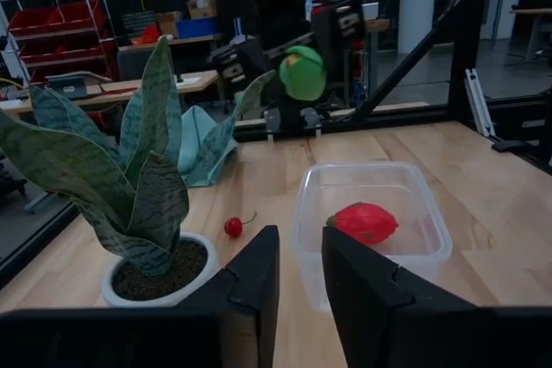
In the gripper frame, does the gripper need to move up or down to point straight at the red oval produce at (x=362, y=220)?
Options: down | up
down

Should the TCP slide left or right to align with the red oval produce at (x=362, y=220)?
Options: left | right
right

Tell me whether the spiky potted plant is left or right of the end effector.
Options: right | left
left

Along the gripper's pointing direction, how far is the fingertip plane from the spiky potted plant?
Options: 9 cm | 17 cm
9 cm

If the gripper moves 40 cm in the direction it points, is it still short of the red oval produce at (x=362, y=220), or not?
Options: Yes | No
No

